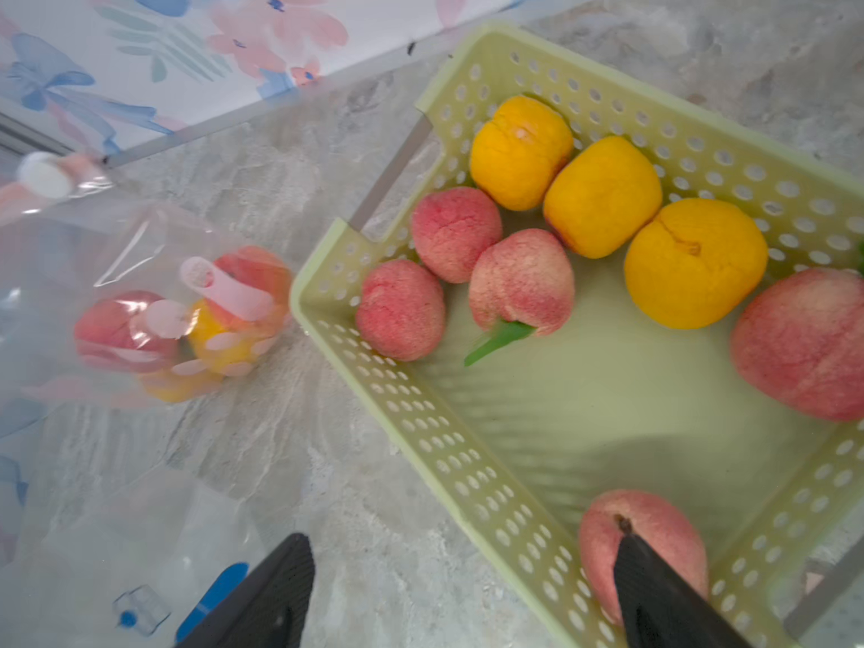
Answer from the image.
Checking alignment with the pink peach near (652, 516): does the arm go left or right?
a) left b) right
b
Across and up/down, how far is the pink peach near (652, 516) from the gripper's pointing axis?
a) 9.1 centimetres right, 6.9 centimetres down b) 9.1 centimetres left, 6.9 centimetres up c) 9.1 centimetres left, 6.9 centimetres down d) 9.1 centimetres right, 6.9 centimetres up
a
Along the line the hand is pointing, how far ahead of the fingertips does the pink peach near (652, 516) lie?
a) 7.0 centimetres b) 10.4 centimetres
a
